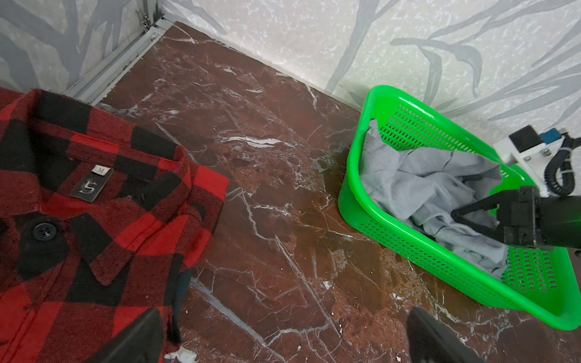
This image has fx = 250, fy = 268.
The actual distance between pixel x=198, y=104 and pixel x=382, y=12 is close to 0.349 m.
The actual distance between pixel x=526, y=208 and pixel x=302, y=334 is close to 0.306 m.
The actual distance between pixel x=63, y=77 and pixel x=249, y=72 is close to 0.290 m.
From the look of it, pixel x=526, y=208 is 0.306 m from the camera.
